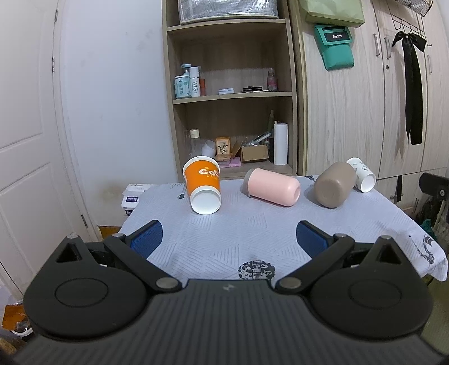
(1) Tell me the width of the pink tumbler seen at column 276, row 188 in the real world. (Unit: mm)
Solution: About 57 millimeters
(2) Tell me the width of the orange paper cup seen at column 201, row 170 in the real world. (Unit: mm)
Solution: About 68 millimeters
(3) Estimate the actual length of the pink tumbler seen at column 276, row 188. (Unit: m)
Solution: About 0.119 meters
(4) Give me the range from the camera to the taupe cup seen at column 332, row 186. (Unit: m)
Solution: About 0.356 meters
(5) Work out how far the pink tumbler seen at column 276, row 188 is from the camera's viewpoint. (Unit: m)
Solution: About 0.397 meters
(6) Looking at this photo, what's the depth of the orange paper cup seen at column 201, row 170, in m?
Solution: About 0.435 meters
